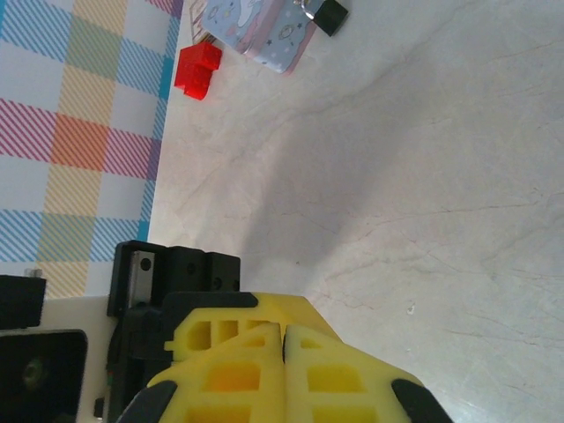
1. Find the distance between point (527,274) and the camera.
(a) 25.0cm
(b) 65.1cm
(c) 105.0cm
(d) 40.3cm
(a)
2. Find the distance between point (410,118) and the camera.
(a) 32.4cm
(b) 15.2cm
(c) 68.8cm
(a)
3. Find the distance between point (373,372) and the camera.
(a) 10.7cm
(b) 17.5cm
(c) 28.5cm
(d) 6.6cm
(d)
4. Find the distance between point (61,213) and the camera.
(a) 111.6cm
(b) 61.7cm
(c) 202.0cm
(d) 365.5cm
(b)
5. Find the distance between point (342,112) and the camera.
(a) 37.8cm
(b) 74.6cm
(a)
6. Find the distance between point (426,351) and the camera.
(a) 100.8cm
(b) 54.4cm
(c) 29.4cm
(c)
